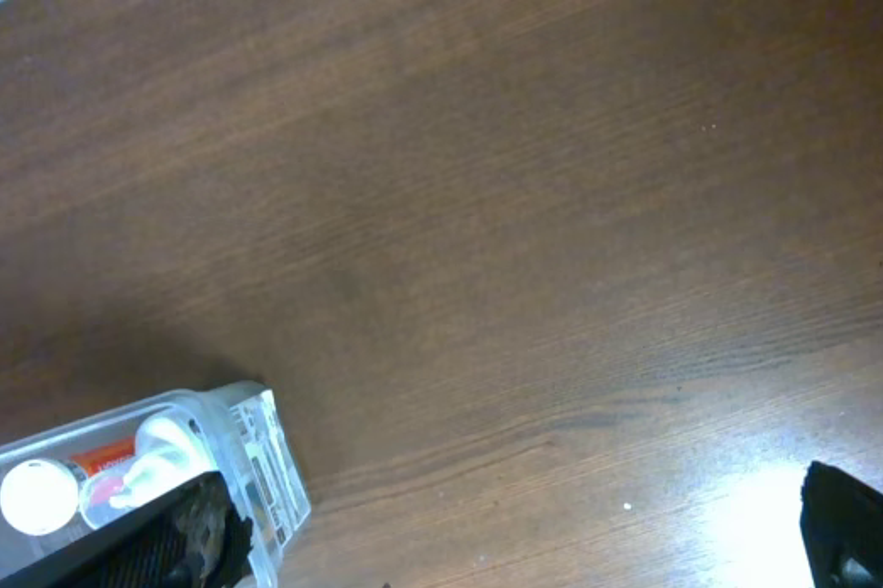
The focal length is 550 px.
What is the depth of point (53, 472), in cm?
25.0
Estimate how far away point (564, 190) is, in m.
0.377
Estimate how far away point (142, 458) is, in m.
0.273
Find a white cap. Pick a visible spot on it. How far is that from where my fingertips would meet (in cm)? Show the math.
Where the fingertips would meet: pixel (494, 503), depth ≈ 9.5 cm
White cap: pixel (39, 487), depth ≈ 25.0 cm
Forward = object depth - fingertip depth = 25.0 - 9.5 = 15.5 cm
Right of the fingertips ≈ -20.9 cm
Down from the fingertips ≈ 5.0 cm
Straight-line distance = √(forward² + right² + down²) = √(15.5² + (-20.9)² + 5.0²) = 26.5 cm
